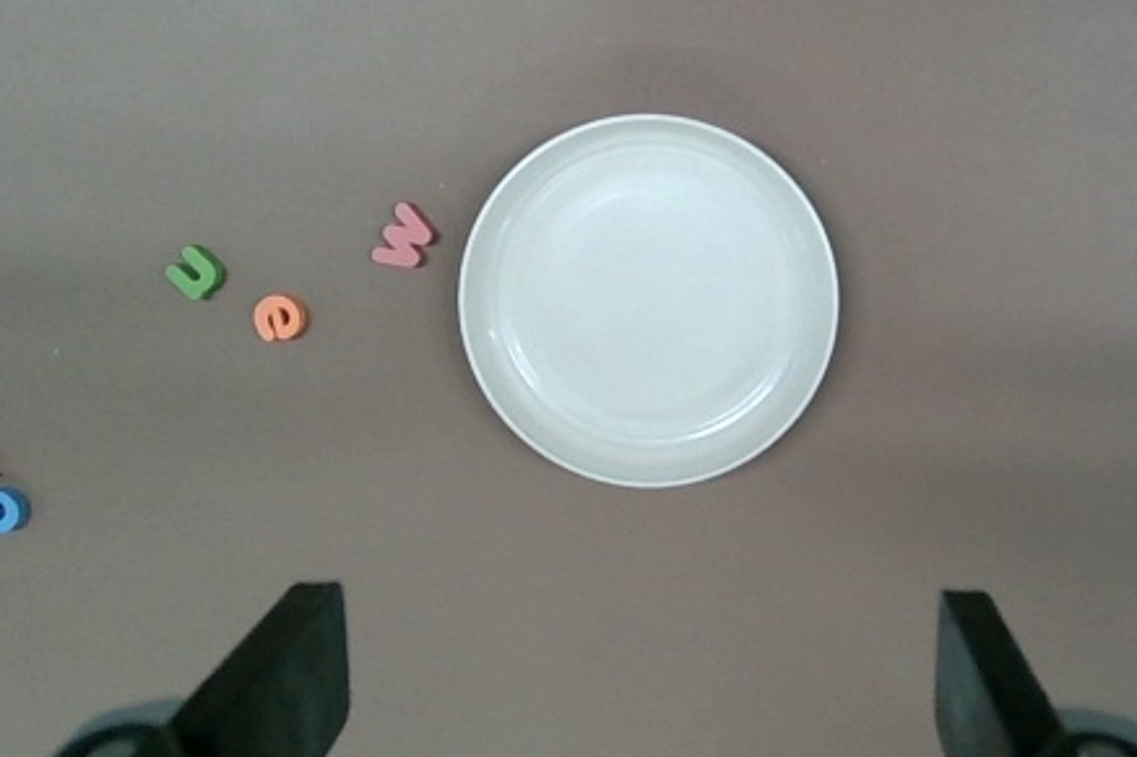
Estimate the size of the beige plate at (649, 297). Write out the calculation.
Physical size ≈ 20.2 cm
Edge pixels: (459, 301), (839, 301)
Size in pixels = 839 - 459 = 380 px
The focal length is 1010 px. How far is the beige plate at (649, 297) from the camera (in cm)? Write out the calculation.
Distance = focal length * physical size / size in pixels = 1010 * 20.2 / 380 = 53.7 cm
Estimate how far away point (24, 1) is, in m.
0.542
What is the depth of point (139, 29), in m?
0.543
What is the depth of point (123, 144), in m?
0.551
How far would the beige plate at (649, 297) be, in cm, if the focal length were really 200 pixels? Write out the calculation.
Distance = focal length * physical size / size in pixels = 200 * 20.2 / 380 = 10.6 cm
